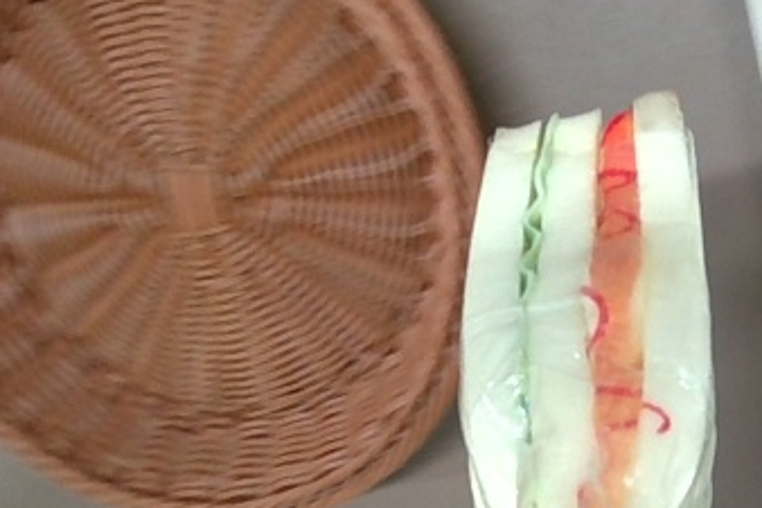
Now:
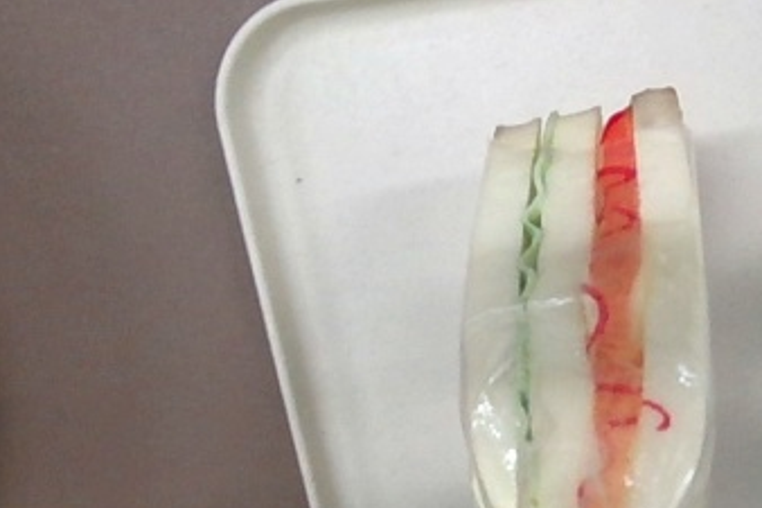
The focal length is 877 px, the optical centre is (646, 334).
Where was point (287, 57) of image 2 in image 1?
out of view
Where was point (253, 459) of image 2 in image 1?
[745, 231]
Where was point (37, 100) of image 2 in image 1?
out of view
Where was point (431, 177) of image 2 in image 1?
out of view
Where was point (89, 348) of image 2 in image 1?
hidden
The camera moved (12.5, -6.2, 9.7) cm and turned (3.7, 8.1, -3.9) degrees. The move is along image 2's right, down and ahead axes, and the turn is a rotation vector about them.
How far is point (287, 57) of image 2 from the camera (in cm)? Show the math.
In image 1: out of view, so can't triangulate
Estimated depth ≈ 26.7 cm
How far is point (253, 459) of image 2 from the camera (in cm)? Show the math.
In image 1: (745, 231)
Lens distortion: small
With the camera's turn undone = (745, 231) rotated by (-3.7, -8.1, 3.9) degrees = (625, 291)
Parallax in x = 625 - 253 = 372 px
Pixels from centre = 625 - 646 = -21 px
Depth = (focal length · move right - pixels from centre · move ahead) / parallax = (877 · 12.5 - (-21) · 9.7) / 372 = (10962.5 - (-203.7)) / 372 = 11166.2 / 372 = 30.0 cm
